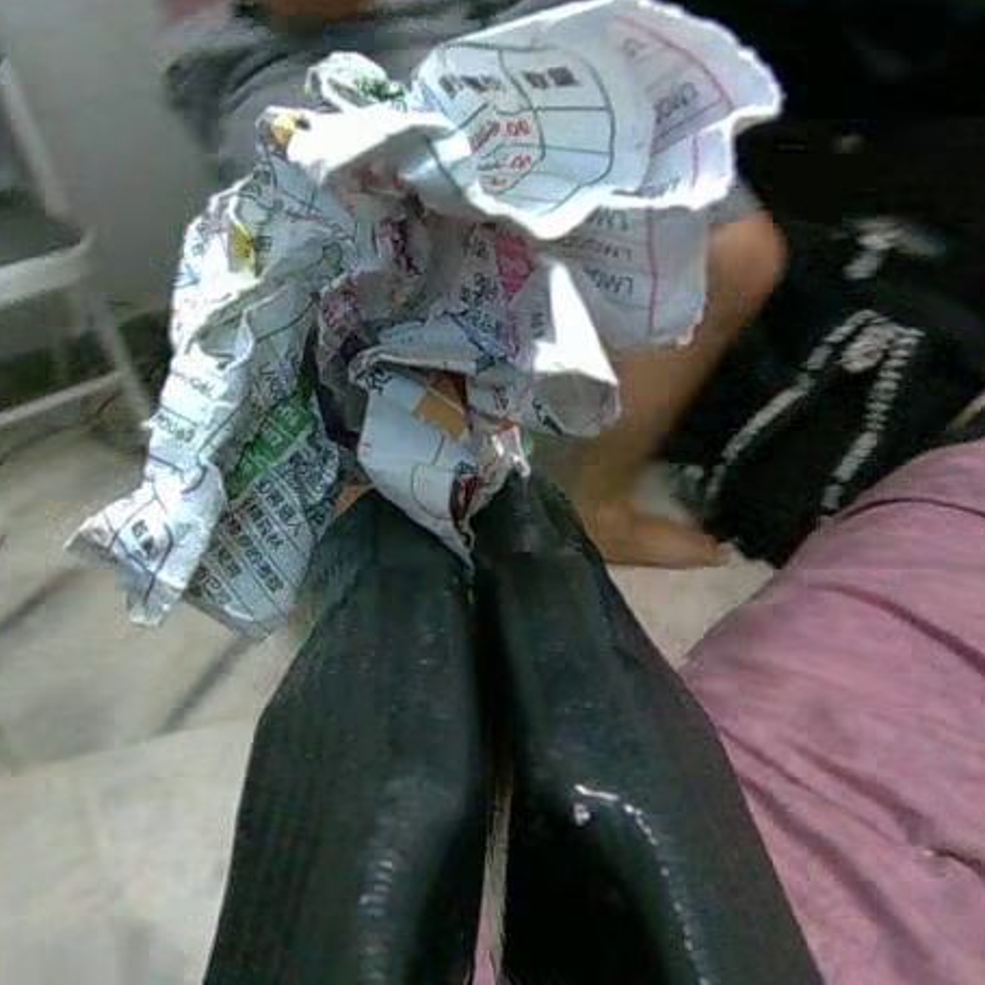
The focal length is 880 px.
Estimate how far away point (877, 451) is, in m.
0.916
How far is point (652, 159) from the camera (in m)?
0.074
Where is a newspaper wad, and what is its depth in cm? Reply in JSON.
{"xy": [431, 260], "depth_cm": 8.0}
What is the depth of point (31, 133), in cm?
119.4
